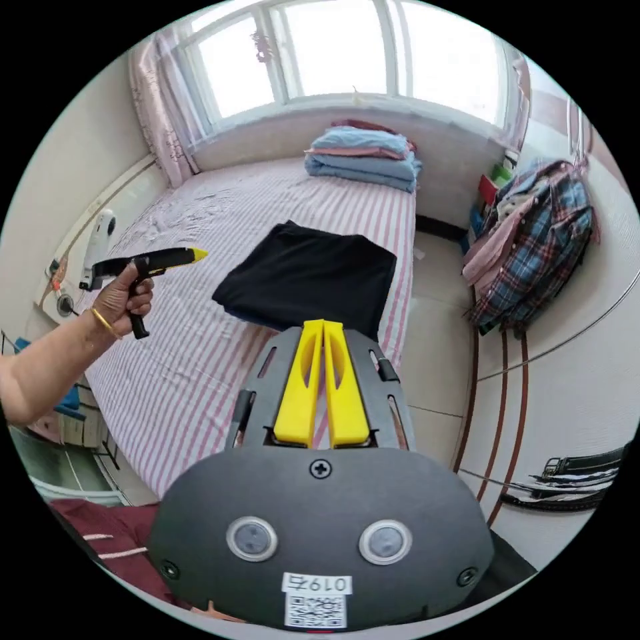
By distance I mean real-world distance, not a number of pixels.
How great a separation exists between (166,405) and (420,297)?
1.52 meters

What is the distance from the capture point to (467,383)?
3.018 feet

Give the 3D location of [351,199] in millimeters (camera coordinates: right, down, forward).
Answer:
(134, -578, 747)

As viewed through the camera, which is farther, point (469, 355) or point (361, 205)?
point (469, 355)

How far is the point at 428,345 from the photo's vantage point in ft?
3.50

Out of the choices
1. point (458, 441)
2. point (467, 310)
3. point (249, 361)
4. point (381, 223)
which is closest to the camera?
point (249, 361)

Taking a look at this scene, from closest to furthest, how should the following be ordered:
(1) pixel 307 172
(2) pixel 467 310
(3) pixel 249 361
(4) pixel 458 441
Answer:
(3) pixel 249 361, (4) pixel 458 441, (1) pixel 307 172, (2) pixel 467 310

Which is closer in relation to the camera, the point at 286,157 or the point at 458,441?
the point at 458,441

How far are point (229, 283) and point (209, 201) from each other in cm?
112.2

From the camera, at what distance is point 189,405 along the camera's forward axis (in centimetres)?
45.0

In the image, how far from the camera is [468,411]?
0.83 metres

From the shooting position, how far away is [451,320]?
1116 mm

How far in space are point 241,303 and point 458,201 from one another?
5.887 ft

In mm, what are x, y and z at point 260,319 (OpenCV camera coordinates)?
(-141, -14, 409)

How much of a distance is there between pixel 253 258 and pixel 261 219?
455 mm

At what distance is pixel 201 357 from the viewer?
0.52m

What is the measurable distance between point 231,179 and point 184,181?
3.281 feet

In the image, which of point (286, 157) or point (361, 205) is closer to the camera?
point (361, 205)

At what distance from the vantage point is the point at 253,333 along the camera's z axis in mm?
534

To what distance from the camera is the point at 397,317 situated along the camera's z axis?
499mm

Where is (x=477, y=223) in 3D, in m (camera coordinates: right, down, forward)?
(1.221, -0.801, 1.035)

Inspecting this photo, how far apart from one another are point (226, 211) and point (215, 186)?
641mm

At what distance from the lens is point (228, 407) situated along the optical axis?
43.7 cm
